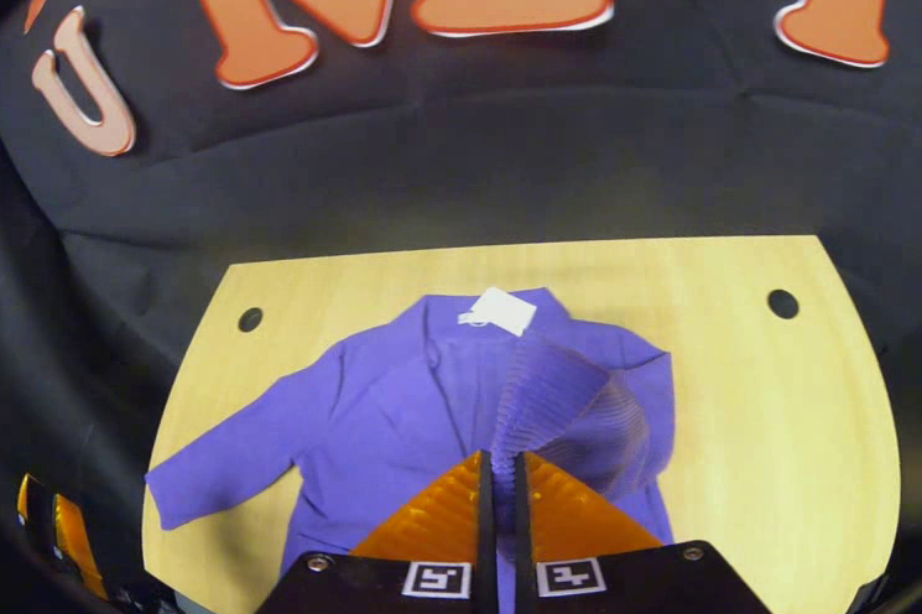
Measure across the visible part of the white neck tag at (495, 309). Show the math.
True size ≈ 7.9 cm
Edge pixels: (473, 305), (532, 317)
Size in pixels = √((532 - 473)² + (317 - 305)²) = 60 px
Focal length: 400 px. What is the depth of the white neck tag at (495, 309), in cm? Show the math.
Distance = focal length × true size / size in pixels = 400 × 7.9 / 60 = 52.7 cm
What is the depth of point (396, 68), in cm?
27.7
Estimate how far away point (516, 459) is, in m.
0.137
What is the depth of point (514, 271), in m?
0.567
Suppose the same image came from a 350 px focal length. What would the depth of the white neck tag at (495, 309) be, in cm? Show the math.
Distance = focal length × true size / size in pixels = 350 × 7.9 / 60 = 46.1 cm
